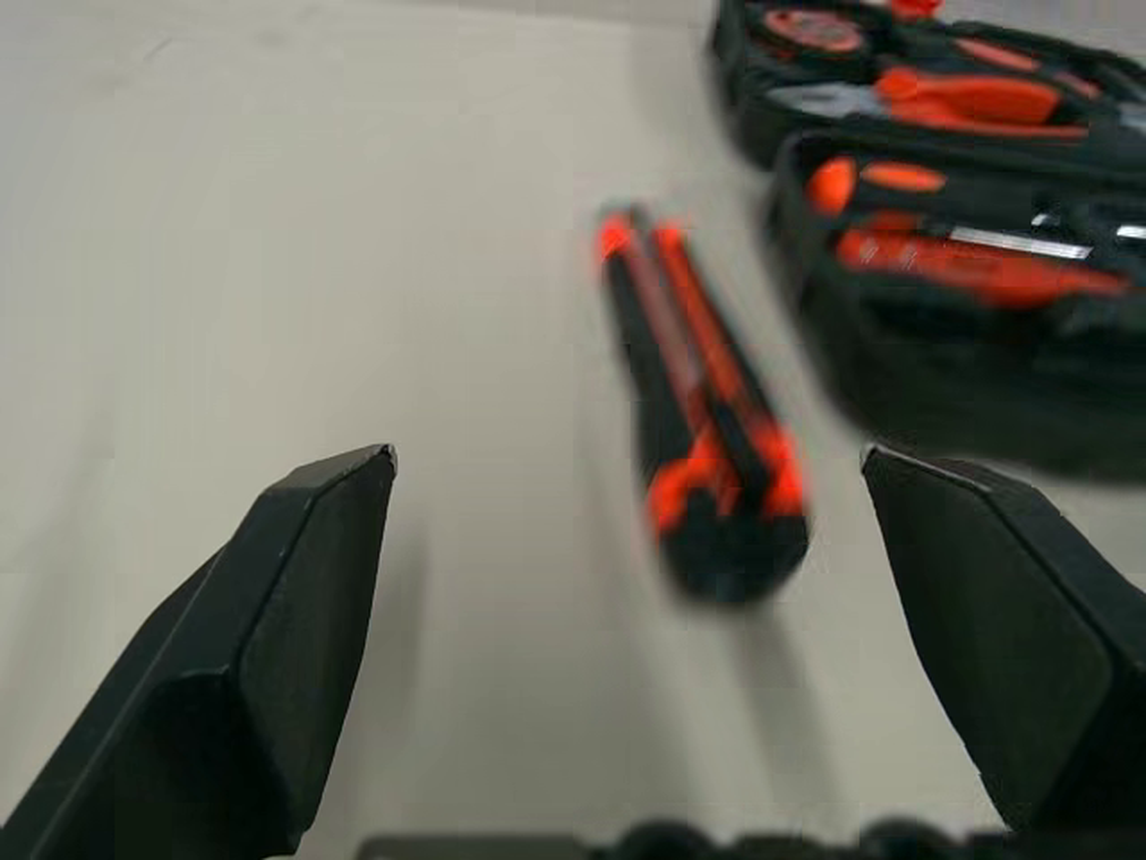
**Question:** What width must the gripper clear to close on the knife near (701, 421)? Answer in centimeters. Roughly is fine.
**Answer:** 3 centimeters.

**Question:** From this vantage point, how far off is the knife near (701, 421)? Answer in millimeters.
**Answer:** 172 millimeters.

